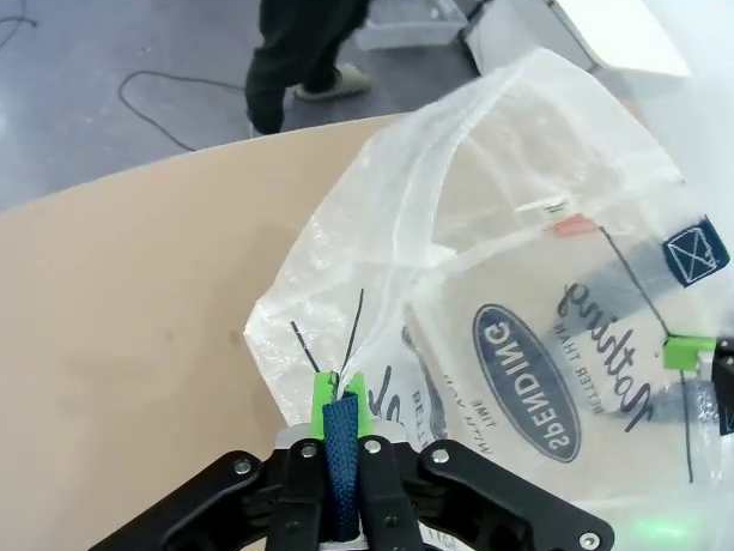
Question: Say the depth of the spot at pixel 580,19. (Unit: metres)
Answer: About 0.78 m.

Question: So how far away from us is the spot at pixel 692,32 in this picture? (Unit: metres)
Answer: About 0.95 m.

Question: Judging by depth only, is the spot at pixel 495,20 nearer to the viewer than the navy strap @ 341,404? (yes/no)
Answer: No.

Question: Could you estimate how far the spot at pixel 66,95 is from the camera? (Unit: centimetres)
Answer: About 128 cm.

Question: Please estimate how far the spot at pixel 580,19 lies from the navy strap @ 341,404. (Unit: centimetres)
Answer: About 103 cm.

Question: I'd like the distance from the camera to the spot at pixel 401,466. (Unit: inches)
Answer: About 4 in.

